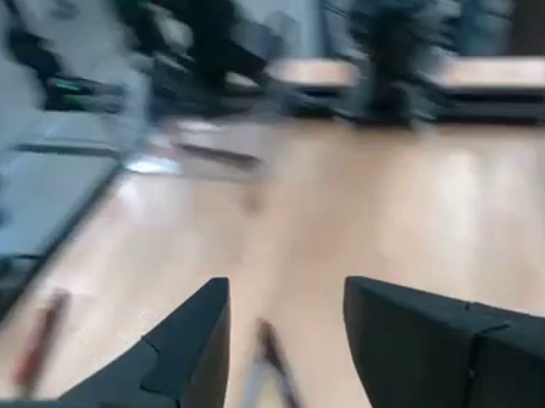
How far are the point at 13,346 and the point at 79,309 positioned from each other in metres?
0.075

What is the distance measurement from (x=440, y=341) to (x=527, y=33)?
2363mm

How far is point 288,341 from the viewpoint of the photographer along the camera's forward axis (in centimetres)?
43.4

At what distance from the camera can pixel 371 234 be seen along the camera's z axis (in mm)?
521

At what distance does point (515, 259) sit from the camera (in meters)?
0.468

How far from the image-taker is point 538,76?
694 mm

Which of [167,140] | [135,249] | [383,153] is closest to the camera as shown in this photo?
[135,249]

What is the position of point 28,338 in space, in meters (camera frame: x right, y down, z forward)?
(-0.262, 0.144, 0.479)

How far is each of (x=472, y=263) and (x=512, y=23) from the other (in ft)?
6.638

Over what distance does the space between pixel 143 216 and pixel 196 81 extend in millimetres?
189

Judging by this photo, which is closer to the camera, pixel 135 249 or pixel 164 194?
pixel 135 249

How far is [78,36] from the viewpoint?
356.9cm

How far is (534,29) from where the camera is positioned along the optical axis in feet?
6.646

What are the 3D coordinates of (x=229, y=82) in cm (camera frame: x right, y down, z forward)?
(-5.1, -14.3, 55.3)

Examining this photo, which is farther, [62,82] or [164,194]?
[62,82]

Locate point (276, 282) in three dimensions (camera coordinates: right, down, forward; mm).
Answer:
(4, 83, 490)

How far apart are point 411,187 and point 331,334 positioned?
0.226 metres

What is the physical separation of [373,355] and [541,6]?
90.67 inches

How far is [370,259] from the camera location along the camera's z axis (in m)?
0.496

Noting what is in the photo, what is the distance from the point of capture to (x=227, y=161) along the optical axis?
661 mm

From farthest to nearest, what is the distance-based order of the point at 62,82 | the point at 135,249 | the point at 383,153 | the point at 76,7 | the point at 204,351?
the point at 76,7, the point at 62,82, the point at 383,153, the point at 135,249, the point at 204,351

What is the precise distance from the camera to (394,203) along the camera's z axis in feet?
1.817

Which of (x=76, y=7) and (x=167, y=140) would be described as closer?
(x=167, y=140)
